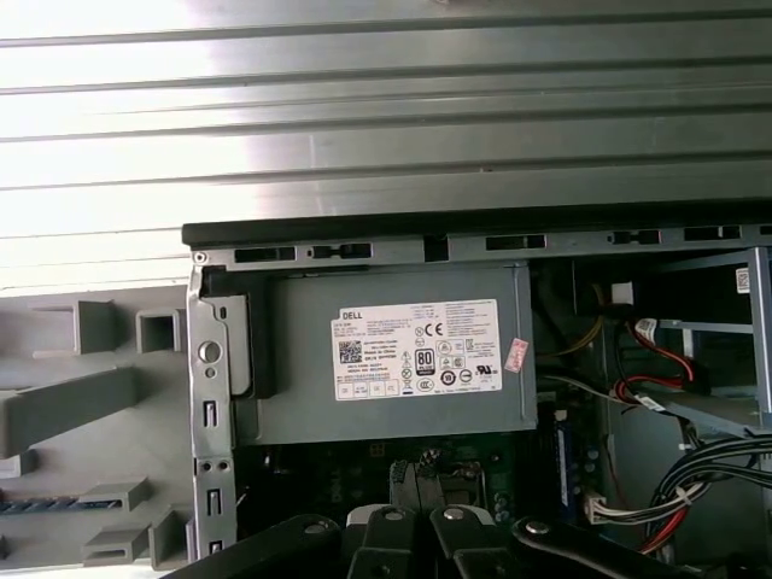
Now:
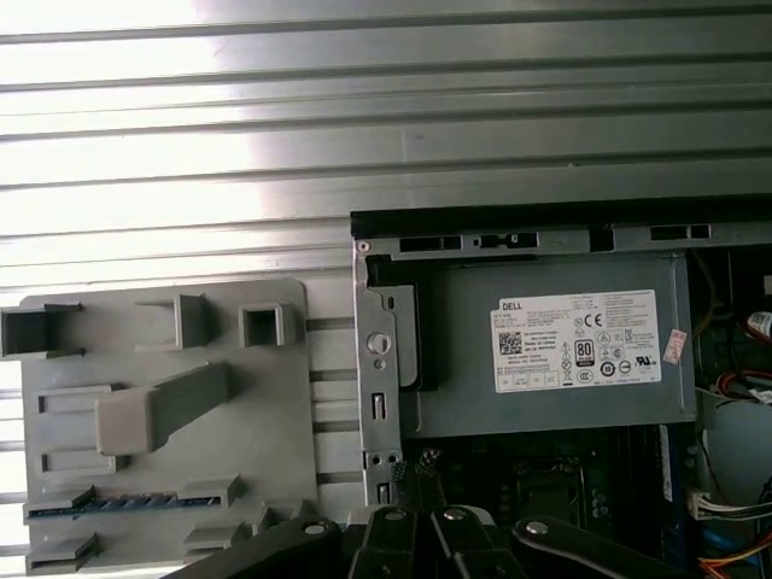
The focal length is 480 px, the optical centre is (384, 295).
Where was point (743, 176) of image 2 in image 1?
[652, 182]
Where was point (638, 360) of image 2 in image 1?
[479, 368]
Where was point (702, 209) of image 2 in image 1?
[537, 219]
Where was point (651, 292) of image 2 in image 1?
[493, 301]
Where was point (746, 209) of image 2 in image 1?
[580, 219]
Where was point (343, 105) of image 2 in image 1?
[253, 112]
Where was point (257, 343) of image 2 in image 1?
[161, 348]
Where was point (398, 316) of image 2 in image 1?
[230, 326]
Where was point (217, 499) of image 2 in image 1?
[119, 503]
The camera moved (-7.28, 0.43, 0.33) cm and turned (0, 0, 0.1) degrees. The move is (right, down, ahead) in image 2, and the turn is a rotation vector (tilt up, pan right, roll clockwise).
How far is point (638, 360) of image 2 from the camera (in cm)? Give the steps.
Same point in image 1: (479, 368)
Lens distortion: small
Without the rotation = (479, 368) rotated by (0, 0, -0.1) degrees = (479, 368)
Parallax in x = 479 - 638 = -159 px
Pixels from centre = 479 - 384 = 95 px
Depth = (focal length · move right - pixels from centre · move ahead) / parallax = (480 · (-7.28) - 95 · 0.33) / (-159) = (-3494.4 - 31.35) / (-159) = -3525.75 / (-159) = 22.2 cm
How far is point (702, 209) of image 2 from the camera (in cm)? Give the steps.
Same point in image 1: (537, 219)
Lens distortion: small
Without the rotation = (537, 219) rotated by (0, 0, -0.1) degrees = (537, 219)
Parallax in x = 537 - 702 = -165 px
Pixels from centre = 537 - 384 = 153 px
Depth = (focal length · move right - pixels from centre · move ahead) / parallax = (480 · (-7.28) - 153 · 0.33) / (-165) = (-3494.4 - 50.49) / (-165) = -3544.89 / (-165) = 21.5 cm
